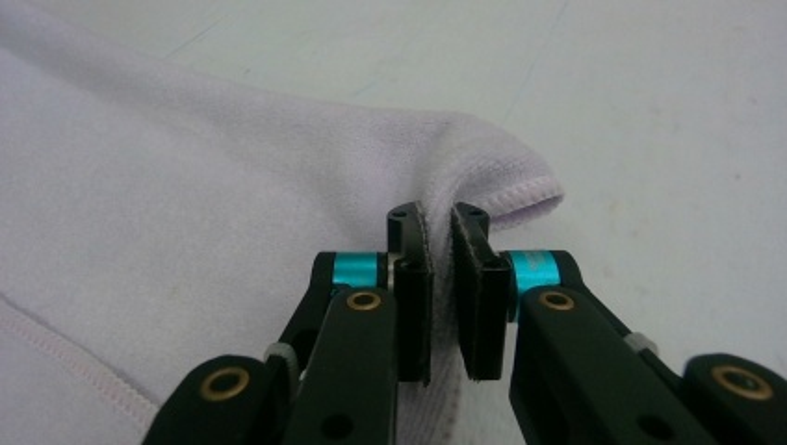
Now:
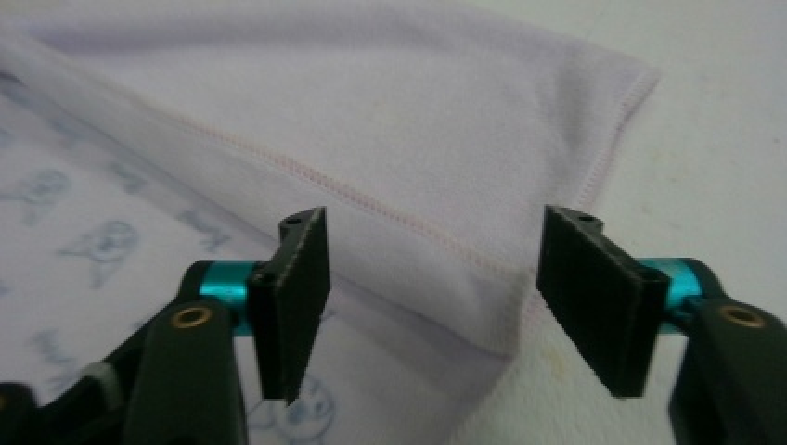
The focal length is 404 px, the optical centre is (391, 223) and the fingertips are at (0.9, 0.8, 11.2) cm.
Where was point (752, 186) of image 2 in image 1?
[719, 232]
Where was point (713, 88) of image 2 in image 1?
[666, 120]
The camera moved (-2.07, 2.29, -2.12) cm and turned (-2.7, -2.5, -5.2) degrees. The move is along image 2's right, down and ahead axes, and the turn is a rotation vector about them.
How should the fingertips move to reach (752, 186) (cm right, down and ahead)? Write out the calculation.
Same point in image 1: (719, 232)
Lens distortion: small
Without the rotation = (719, 232) rotated by (2.7, 2.5, 5.2) degrees = (747, 245)
Parallax in y = 245 - 186 = 59 px
Pixels from centre = 245 - 223 = 22 px
Depth = (focal length * move down - pixels from centre * move ahead) / parallax = (404 * 2.29 - 22 * (-2.12)) / 59 = (925.16 - (-46.64)) / 59 = 971.8 / 59 = 16.5 cm
Right of the camera ≈ 14.9 cm
Down from the camera ≈ -1.5 cm
Offset = (right, down, depth) - fingertips = (14.9, -1.5, 16.5) - (0.9, 0.8, 11.2) = (14.0, -2.3, 5.3) cm
Is that point where the fingertips would close? no
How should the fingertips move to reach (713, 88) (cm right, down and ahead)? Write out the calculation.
Same point in image 1: (666, 120)
Lens distortion: small
Without the rotation = (666, 120) rotated by (2.7, 2.5, 5.2) degrees = (706, 123)
Parallax in y = 123 - 88 = 35 px
Pixels from centre = 123 - 223 = -100 px
Depth = (focal length * move down - pixels from centre * move ahead) / parallax = (404 * 2.29 - (-100) * (-2.12)) / 35 = (925.16 - 212) / 35 = 713.16 / 35 = 20.4 cm
Right of the camera ≈ 16.4 cm
Down from the camera ≈ -6.9 cm
Offset = (right, down, depth) - fingertips = (16.4, -6.9, 20.4) - (0.9, 0.8, 11.2) = (15.5, -7.7, 9.2) cm
Is that point where the fingertips would close? no
